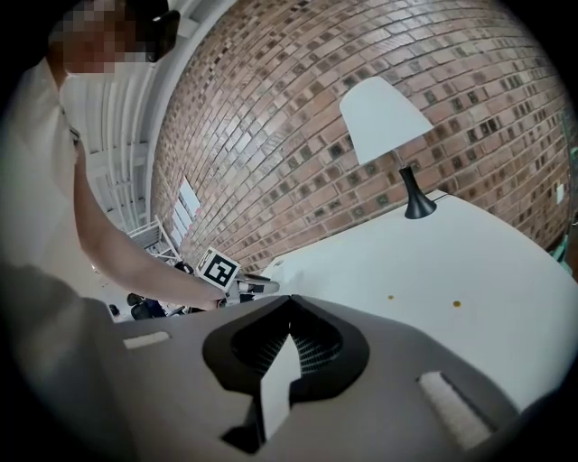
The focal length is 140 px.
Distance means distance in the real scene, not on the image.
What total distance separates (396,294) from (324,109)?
58.0 cm

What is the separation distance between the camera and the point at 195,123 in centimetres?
65.1

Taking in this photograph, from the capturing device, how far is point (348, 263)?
33.5cm

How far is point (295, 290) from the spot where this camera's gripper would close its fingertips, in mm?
284

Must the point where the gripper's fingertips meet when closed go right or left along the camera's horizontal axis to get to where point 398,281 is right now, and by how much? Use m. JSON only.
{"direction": "right", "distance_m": 0.192}

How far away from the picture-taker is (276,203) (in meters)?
0.639

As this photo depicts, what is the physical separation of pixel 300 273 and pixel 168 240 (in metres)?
2.243

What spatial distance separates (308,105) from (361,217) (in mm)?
481

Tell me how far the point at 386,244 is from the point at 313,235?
35.2cm

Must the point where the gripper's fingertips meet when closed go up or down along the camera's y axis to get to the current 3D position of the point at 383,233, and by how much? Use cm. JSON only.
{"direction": "up", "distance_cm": 4.1}

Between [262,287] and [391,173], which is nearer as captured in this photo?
[262,287]

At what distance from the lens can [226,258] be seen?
0.265 meters

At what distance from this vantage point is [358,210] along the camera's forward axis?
49.2 cm

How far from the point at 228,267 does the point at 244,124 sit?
651mm

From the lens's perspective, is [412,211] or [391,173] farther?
[391,173]

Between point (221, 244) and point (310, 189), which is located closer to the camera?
point (310, 189)

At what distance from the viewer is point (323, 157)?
0.467 metres

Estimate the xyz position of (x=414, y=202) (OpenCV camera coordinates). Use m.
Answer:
(0.341, -0.073, 0.291)

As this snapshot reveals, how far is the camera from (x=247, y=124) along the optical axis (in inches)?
20.85

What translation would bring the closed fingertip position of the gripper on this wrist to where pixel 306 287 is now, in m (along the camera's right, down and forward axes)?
(0.050, 0.103, 0.239)

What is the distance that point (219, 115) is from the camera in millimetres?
564

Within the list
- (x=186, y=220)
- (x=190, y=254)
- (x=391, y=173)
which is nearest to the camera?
(x=391, y=173)

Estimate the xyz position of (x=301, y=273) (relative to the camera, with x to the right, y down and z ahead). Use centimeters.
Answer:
(3.5, 14.7, 43.2)

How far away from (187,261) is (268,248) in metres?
1.666

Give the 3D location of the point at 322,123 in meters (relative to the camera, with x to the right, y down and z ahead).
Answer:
(0.117, -0.386, 0.414)

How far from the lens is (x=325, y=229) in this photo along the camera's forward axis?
0.586 meters

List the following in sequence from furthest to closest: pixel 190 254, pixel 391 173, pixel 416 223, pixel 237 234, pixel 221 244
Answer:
1. pixel 190 254
2. pixel 221 244
3. pixel 237 234
4. pixel 391 173
5. pixel 416 223
